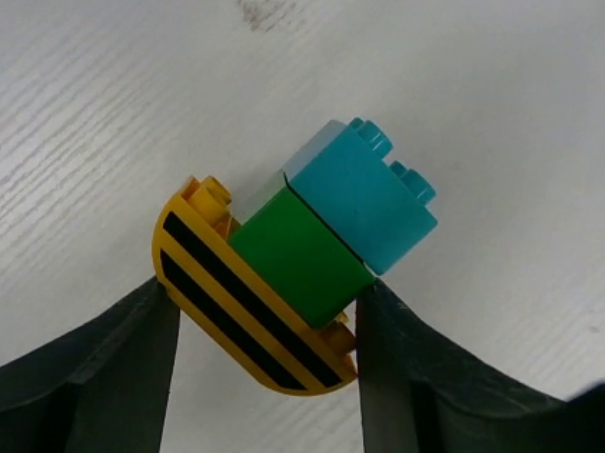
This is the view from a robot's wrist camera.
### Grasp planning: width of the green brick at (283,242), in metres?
0.019m

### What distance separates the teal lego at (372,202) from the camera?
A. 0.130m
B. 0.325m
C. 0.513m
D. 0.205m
A

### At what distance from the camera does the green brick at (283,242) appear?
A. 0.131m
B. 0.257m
A

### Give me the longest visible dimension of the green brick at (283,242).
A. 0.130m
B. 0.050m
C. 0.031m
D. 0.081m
C

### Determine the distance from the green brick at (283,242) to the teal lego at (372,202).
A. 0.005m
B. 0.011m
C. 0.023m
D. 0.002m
C

